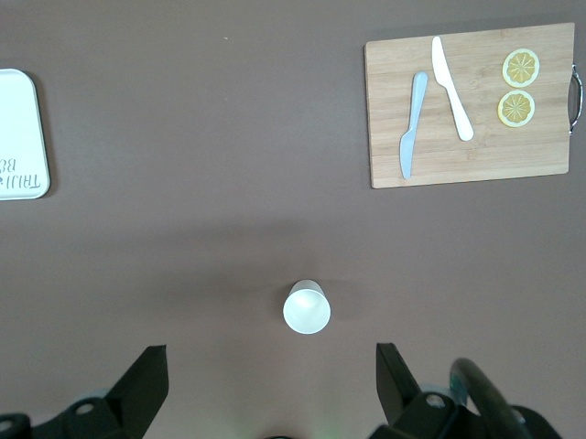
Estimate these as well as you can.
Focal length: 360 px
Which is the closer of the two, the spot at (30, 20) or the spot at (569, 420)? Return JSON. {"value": "spot at (30, 20)"}
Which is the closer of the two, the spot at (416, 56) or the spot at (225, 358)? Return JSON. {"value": "spot at (416, 56)"}
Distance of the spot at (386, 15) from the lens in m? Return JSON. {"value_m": 0.578}
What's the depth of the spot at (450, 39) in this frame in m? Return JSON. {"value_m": 0.574}
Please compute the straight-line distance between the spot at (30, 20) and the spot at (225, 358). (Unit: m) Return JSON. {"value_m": 0.686}
